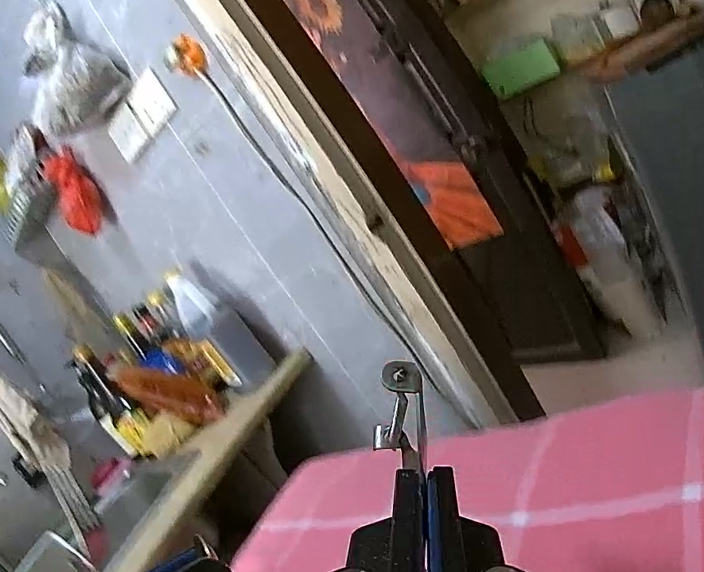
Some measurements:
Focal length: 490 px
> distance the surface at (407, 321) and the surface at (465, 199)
roughly 80.6 cm
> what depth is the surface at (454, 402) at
Its depth is about 77.4 cm.
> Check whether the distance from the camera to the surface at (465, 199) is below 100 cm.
no
